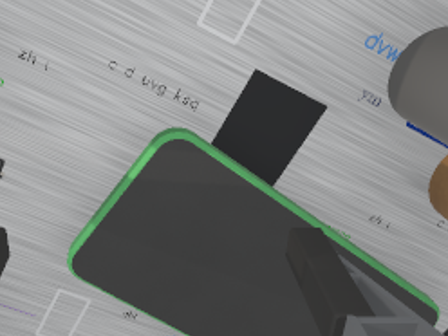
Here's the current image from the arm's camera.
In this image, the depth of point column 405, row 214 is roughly 20.9 centimeters.
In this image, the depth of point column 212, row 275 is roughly 19.4 centimeters.
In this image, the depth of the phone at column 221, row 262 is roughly 19.2 centimeters.
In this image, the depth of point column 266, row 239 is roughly 19.1 centimeters.
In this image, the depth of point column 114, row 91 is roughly 16.2 centimeters.
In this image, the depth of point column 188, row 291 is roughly 19.5 centimeters.
